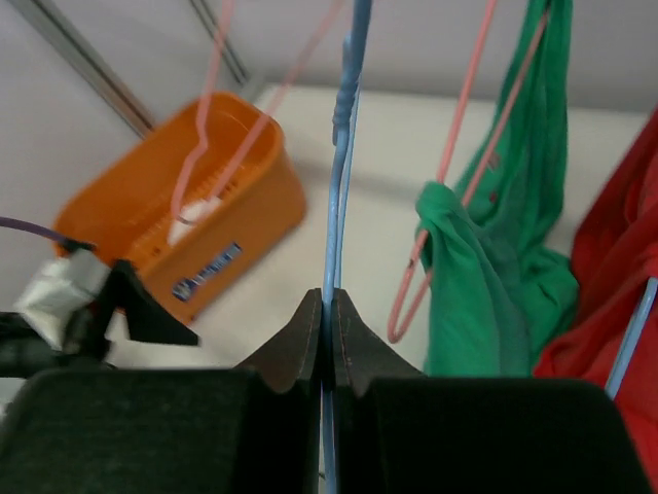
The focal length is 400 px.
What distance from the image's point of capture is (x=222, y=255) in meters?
0.609

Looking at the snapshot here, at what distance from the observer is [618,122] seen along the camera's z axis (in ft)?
2.014

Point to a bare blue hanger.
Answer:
[344,154]

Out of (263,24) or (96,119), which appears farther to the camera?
(263,24)

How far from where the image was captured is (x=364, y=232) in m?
0.657

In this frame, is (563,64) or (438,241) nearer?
(438,241)

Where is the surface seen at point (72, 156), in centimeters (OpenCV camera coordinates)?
(-49.5, -18.3, 76.3)

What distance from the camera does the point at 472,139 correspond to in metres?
0.689

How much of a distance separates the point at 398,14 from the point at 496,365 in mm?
637

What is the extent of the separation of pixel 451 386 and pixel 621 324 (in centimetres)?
29.0

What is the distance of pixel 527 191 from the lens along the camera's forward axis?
450 mm

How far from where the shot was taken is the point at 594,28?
1.859 feet

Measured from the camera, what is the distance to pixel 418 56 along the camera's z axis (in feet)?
2.435

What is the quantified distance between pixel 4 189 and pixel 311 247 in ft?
1.779

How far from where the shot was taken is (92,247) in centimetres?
33.0

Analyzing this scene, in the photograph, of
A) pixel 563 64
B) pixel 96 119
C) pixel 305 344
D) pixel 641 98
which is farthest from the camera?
pixel 96 119

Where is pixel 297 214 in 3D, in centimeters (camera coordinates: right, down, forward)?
(-5.5, -6.3, 67.9)

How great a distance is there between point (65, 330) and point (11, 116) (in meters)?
0.557
